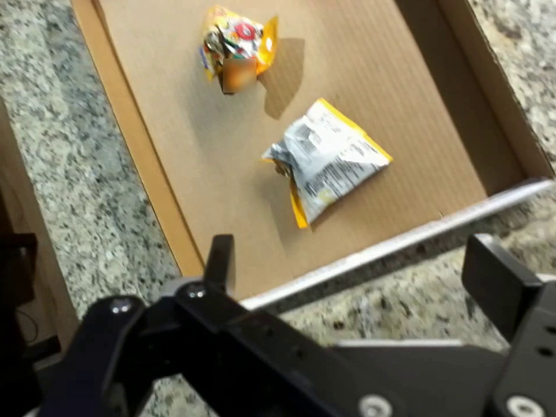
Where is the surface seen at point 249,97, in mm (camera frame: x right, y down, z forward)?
(-29, -113, 431)

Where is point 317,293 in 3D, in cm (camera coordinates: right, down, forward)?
(3.7, 7.8, 39.3)

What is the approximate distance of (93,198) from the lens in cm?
46.3

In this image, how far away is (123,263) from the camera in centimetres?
45.6

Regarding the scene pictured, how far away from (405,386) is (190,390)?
0.902 ft

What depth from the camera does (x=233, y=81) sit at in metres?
0.417

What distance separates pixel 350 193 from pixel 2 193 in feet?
4.576

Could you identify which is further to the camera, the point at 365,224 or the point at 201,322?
the point at 365,224

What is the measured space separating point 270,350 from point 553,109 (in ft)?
1.333

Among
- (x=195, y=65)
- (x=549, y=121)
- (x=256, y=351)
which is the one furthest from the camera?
(x=195, y=65)

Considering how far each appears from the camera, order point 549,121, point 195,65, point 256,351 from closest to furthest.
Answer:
1. point 256,351
2. point 549,121
3. point 195,65

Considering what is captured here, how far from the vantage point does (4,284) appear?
141.2cm

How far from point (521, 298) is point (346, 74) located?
1.070ft

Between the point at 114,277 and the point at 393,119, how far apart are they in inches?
13.06

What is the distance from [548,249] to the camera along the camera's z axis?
10.82 inches

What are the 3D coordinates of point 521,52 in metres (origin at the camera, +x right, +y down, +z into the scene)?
(0.222, -0.142, 0.390)

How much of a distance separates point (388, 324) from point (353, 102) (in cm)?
21.8

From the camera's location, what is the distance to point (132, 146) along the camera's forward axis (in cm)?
40.9

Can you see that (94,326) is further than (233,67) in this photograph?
No

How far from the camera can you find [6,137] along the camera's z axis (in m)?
1.397

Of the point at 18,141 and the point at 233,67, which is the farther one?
the point at 18,141

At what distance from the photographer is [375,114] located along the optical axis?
0.407 m

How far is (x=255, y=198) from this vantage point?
16.86 inches
